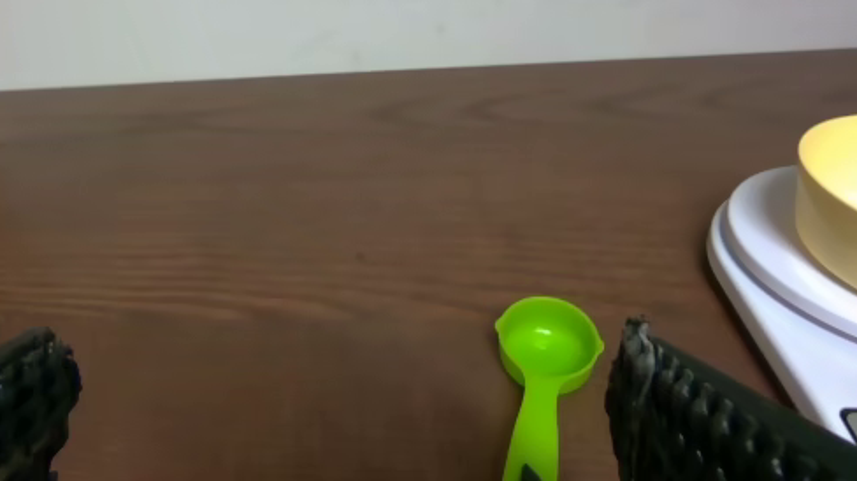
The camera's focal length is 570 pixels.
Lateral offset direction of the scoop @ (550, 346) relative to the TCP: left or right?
Right for the scoop @ (550, 346).

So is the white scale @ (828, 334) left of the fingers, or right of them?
Right for the white scale @ (828, 334).

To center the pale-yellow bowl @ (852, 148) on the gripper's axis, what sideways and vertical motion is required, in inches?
It's 10.4in to the right and 1.9in down in the gripper's frame.

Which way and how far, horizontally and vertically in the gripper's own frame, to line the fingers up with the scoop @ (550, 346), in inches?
The alignment correction needed for the scoop @ (550, 346) in the tool frame is 3.9in to the right and 5.1in down.

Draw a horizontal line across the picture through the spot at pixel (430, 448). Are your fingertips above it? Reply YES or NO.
YES.

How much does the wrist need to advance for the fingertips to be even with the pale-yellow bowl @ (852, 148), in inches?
7.8in along the approach axis.

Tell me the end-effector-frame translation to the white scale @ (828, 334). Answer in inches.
Measured from the fingertips in the tool frame, the white scale @ (828, 334) lies 8.6in to the right, 4.3in down and 5.0in forward.

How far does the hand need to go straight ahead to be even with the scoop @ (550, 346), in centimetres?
14.0cm along the approach axis.

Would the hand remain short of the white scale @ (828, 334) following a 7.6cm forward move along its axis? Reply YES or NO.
YES.

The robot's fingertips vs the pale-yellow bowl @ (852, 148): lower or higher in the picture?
The robot's fingertips are lower in the picture.

